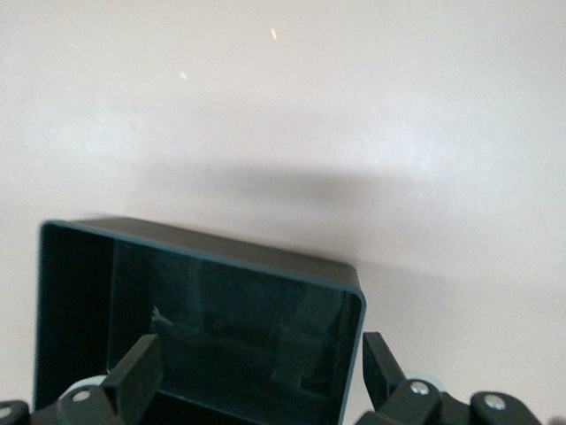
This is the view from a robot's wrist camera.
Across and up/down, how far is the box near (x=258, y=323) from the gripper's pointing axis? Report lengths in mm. You'd move 19mm left and 98mm down.
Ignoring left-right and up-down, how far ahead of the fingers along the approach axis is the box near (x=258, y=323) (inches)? 9.2in.
